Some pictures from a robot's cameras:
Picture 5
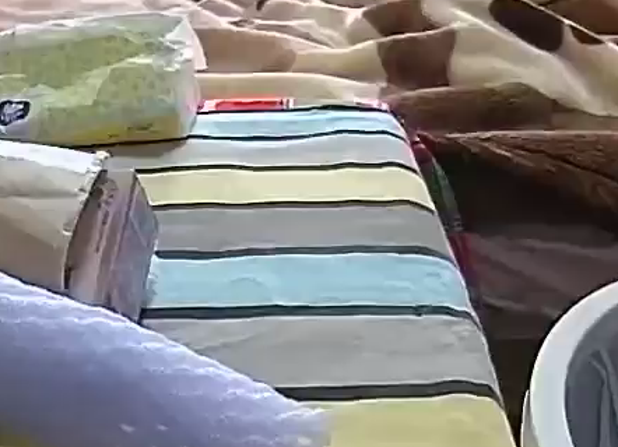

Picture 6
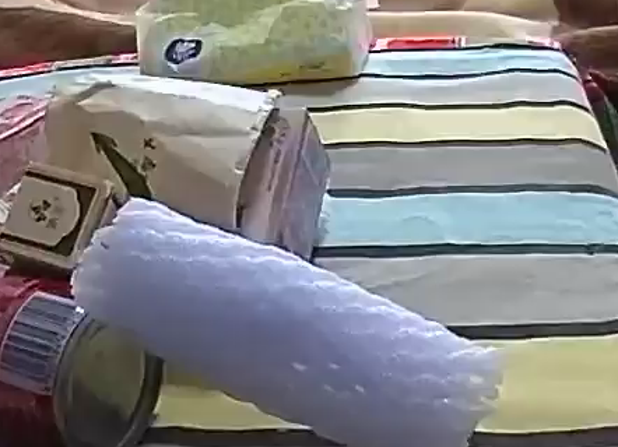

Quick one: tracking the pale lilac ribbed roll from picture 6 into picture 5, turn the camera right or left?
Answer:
left
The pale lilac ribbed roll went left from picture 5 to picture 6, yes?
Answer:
no
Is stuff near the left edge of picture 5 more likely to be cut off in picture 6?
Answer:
no
